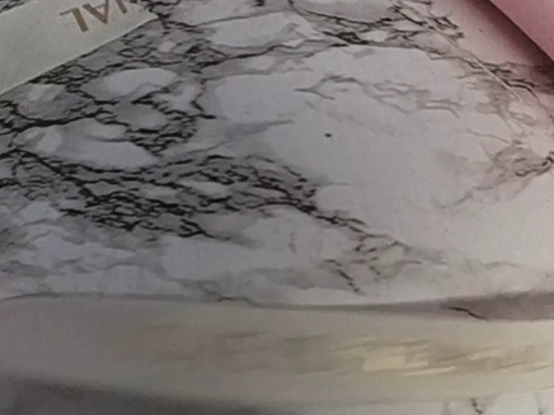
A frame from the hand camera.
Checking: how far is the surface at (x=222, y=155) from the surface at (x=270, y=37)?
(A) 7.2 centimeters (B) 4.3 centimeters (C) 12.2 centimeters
B
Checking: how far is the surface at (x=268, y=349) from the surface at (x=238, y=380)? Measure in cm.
1.0 centimeters
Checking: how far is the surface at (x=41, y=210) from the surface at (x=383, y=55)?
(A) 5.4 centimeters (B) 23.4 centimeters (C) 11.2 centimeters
C
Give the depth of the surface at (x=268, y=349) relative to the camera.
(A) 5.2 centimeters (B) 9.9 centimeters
B
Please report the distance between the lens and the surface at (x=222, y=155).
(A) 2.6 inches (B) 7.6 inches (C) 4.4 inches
C
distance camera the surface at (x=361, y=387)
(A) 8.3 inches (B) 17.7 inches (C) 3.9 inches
C
